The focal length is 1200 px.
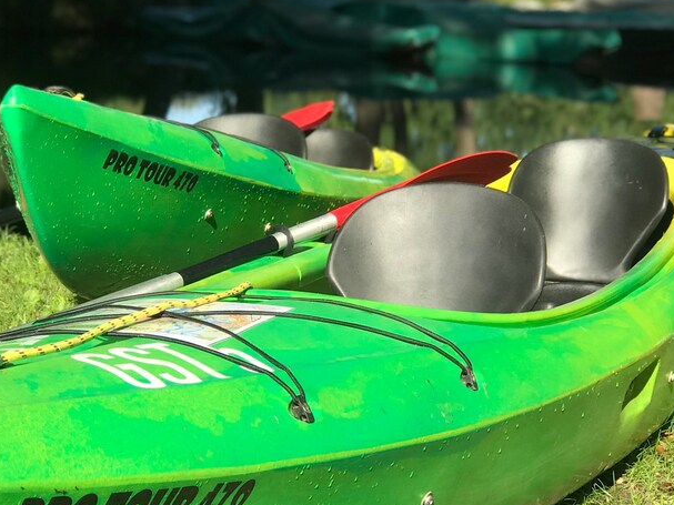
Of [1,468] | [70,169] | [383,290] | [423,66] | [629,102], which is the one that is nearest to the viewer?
[1,468]

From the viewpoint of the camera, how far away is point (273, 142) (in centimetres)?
646

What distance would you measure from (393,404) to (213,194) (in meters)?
2.81

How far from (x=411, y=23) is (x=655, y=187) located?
19.2 metres

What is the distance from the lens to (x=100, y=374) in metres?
2.65

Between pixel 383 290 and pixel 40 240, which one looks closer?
pixel 383 290

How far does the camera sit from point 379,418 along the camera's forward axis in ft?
9.16

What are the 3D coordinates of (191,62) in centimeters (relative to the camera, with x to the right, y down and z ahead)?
(-267, -348, 2198)

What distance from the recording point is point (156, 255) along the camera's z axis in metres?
5.44

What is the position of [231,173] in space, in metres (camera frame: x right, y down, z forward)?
(-0.49, -0.36, 5.53)

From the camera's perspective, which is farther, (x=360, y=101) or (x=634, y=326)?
(x=360, y=101)

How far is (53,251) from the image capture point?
509 cm

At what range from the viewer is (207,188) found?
545 centimetres

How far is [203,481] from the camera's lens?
8.00 ft

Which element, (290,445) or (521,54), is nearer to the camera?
(290,445)

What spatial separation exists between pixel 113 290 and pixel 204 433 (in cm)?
302

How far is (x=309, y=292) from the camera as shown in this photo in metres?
3.55

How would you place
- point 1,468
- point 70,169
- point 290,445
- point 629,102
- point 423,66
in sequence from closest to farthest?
point 1,468 < point 290,445 < point 70,169 < point 629,102 < point 423,66

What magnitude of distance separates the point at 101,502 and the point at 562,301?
2353 millimetres

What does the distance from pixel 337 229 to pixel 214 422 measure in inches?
78.0

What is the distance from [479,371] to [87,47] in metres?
21.0

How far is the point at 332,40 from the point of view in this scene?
23.5m

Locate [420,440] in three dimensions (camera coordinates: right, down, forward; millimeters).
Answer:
(198, 447, 2849)
